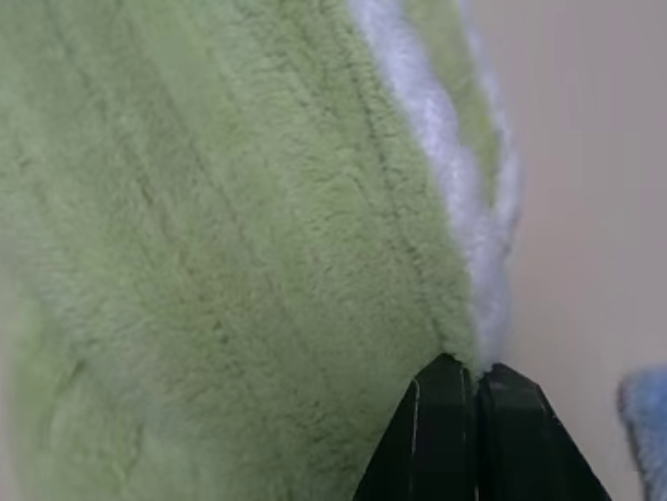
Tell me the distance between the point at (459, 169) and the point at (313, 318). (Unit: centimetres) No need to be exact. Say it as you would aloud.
four centimetres
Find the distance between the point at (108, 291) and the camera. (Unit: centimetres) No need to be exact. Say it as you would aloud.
fifteen centimetres
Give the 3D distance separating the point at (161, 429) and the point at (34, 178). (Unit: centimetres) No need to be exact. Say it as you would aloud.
six centimetres
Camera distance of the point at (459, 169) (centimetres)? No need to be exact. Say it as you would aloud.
fifteen centimetres
